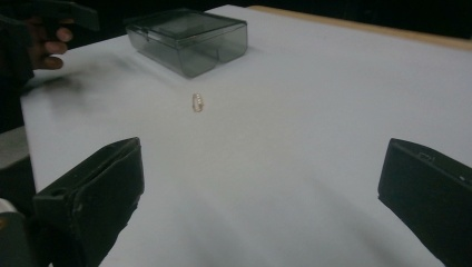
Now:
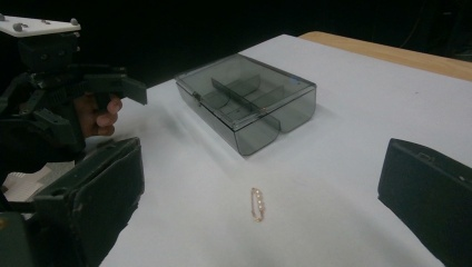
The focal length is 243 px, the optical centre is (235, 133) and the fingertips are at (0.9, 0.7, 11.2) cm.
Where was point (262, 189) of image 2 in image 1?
[201, 94]
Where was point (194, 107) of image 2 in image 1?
[143, 47]
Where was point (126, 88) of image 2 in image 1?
[75, 14]
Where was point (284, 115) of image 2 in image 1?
[221, 45]
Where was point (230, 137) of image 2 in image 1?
[175, 57]
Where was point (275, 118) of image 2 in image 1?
[213, 45]
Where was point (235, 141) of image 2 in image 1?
[179, 61]
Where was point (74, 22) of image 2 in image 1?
out of view
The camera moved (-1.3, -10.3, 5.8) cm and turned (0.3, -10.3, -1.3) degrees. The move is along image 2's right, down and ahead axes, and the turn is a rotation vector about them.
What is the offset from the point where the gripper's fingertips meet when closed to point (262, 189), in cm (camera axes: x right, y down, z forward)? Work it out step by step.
In image 1: (201, 94)
Lens distortion: small
Without the rotation = (201, 94) rotated by (-0.3, 10.3, 1.3) degrees = (246, 95)
Disparity in y = 95 - 189 = -94 px
Pixels from centre = 95 - 133 = -38 px
Depth = (focal length * move down - pixels from centre * move ahead) / disparity = (243 * (-10.3) - (-38) * 5.8) / (-94) = (-2502.9 - (-220.4)) / (-94) = -2282.5 / (-94) = 24.3 cm
Right of the camera = (x - centre x) * depth / focal length = (262 - 235) * 24.3 / 243 = 2.7 cm
Down from the camera = (y - centre y) * depth / focal length = (189 - 133) * 24.3 / 243 = 5.6 cm
Offset = (right, down, depth) - fingertips = (2.7, 5.6, 24.3) - (0.9, 0.7, 11.2) = (1.8, 4.9, 13.1) cm
Would the fingertips close on that exact spot? no
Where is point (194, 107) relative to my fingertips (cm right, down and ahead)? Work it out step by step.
In image 1: (143, 47)
Lens distortion: small
Without the rotation = (143, 47) rotated by (-0.3, 10.3, 1.3) degrees = (192, 51)
Disparity in y = 51 - 107 = -56 px
Pixels from centre = 51 - 133 = -82 px
Depth = (focal length * move down - pixels from centre * move ahead) / disparity = (243 * (-10.3) - (-82) * 5.8) / (-56) = (-2502.9 - (-475.6)) / (-56) = -2027.3 / (-56) = 36.2 cm
Right of the camera = (x - centre x) * depth / focal length = (194 - 235) * 36.2 / 243 = -6.1 cm
Down from the camera = (y - centre y) * depth / focal length = (107 - 133) * 36.2 / 243 = -3.9 cm
Offset = (right, down, depth) - fingertips = (-6.1, -3.9, 36.2) - (0.9, 0.7, 11.2) = (-7.0, -4.6, 25.0) cm
Would the fingertips close on that exact spot? no
